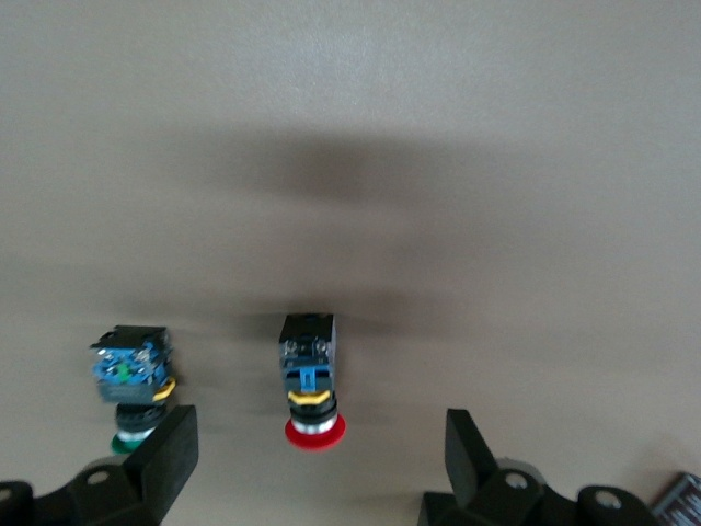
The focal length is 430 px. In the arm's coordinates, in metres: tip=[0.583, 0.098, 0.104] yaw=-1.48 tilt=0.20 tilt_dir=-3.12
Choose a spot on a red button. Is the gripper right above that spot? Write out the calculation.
Red button: pixel (310, 377)
Where the gripper would land: (336, 308)
Gap right in the picture ≈ -0.014 m
Gap up in the picture ≈ -0.028 m
Picture right, in the arm's axes = (cos(yaw), sin(yaw)) = (cos(-1.48), sin(-1.48)) = (0.091, -0.996)
Picture up, in the arm's axes = (-sin(yaw), cos(yaw)) = (0.996, 0.091)
Move = gap right × picture right + gap up × picture up = -0.014 × (0.091, -0.996) + (-0.028) × (0.996, 0.091) = (-0.029, 0.011) m
Goal = tip + move = (0.583, 0.098) + (-0.029, 0.011) = (0.554, 0.109) m
Distance to move = √((-0.029)² + 0.011²) = 0.031 m
Lined up (within 0.02 m)? 0.031 ≥ 0.02, so no
